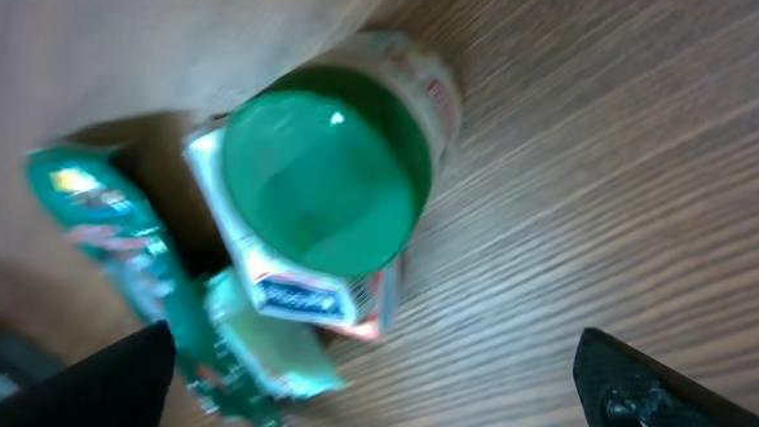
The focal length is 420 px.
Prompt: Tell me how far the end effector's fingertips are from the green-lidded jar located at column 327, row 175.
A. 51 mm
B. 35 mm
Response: A. 51 mm

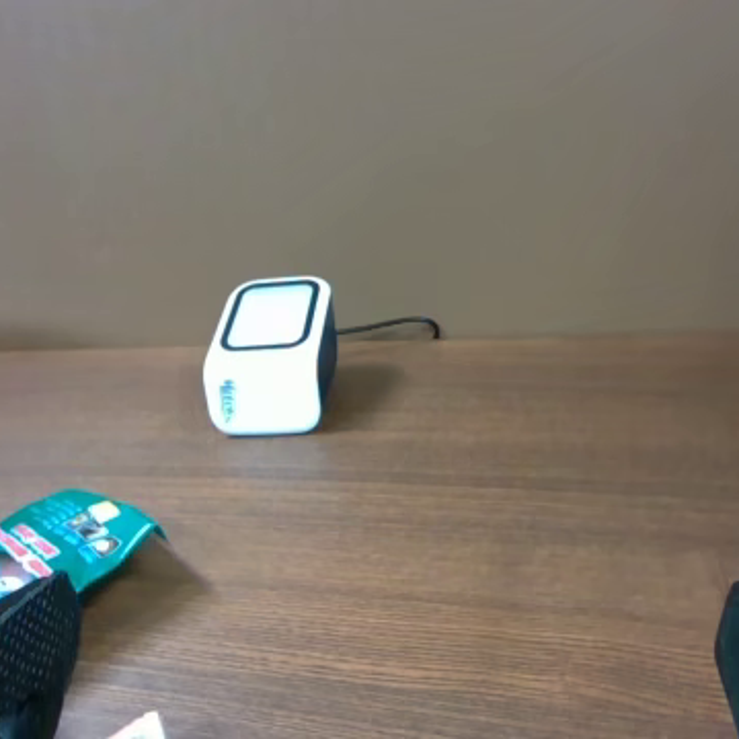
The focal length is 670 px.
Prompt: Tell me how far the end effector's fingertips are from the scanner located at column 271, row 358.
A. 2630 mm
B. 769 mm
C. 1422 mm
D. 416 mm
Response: D. 416 mm

